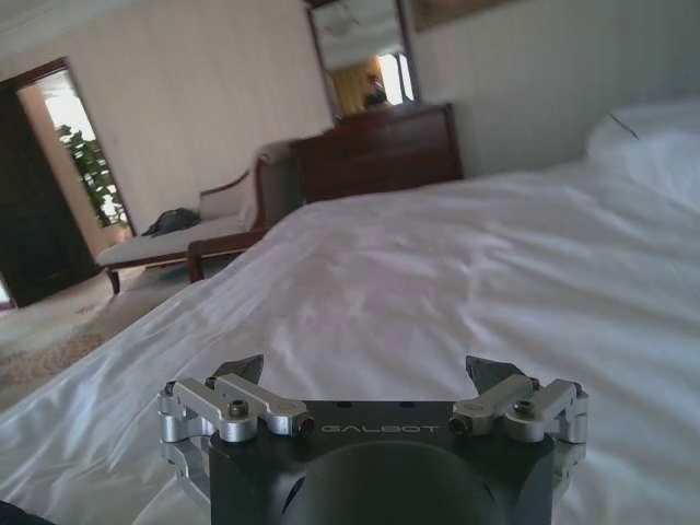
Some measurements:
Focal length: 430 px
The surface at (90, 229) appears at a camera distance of 15.7 feet.
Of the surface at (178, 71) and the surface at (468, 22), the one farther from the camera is the surface at (178, 71).
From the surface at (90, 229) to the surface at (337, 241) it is 15.4 feet.
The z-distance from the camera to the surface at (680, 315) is 1.5 feet.
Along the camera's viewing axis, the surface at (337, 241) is 3.5 feet out.
